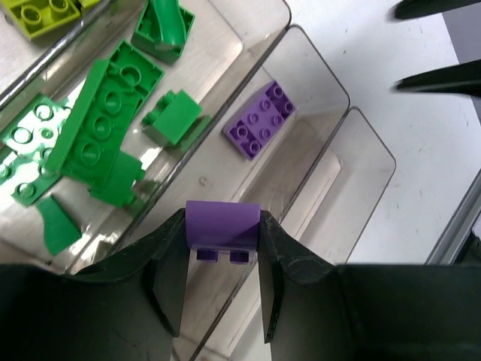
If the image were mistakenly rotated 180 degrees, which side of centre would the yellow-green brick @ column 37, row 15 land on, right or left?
right
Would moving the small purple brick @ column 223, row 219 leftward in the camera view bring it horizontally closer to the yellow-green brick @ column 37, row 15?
yes
